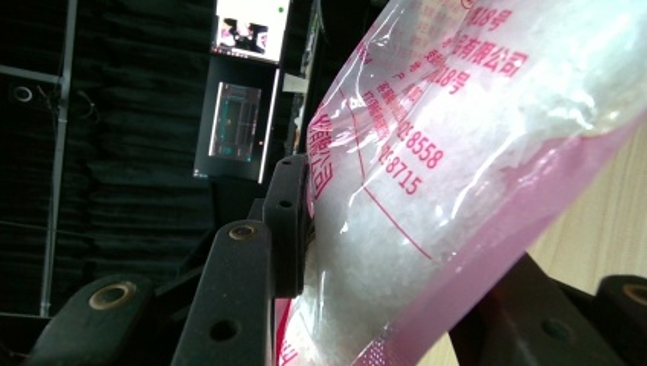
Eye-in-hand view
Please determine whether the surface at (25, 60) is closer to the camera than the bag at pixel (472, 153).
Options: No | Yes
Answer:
No
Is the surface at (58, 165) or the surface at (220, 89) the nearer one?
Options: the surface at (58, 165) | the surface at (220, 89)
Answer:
the surface at (220, 89)
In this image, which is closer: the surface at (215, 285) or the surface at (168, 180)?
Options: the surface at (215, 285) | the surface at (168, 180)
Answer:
the surface at (215, 285)
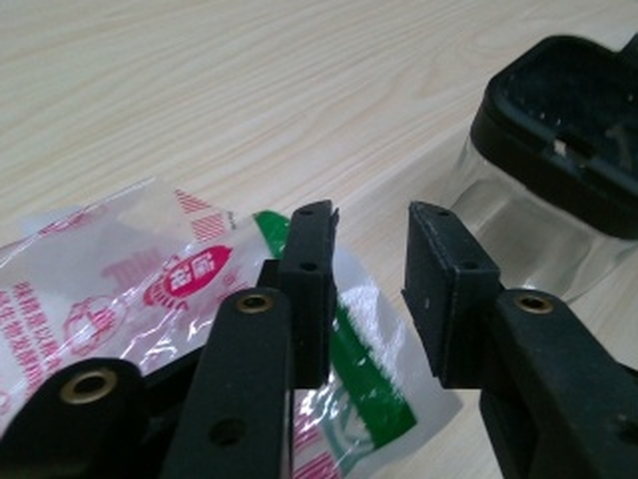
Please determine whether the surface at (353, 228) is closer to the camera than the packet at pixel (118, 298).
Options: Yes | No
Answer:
No
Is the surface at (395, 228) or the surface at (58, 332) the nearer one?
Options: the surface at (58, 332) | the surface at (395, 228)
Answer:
the surface at (58, 332)
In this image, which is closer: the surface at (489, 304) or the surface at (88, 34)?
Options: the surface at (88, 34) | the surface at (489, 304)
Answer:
the surface at (489, 304)
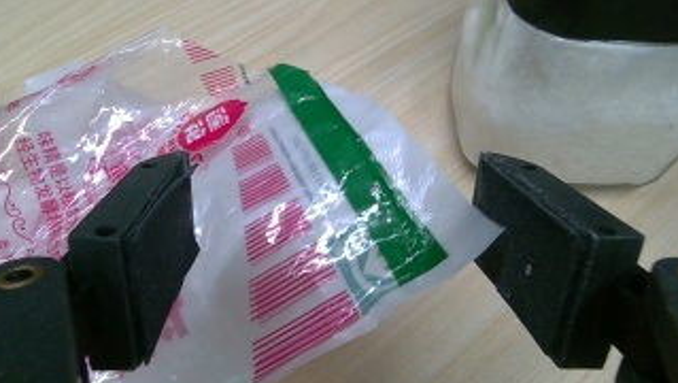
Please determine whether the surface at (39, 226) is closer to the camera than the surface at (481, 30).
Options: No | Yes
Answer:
Yes
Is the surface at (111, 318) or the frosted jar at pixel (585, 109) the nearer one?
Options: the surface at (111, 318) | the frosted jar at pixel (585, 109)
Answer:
the surface at (111, 318)
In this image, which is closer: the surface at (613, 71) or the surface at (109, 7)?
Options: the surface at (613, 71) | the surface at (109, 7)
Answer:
the surface at (613, 71)
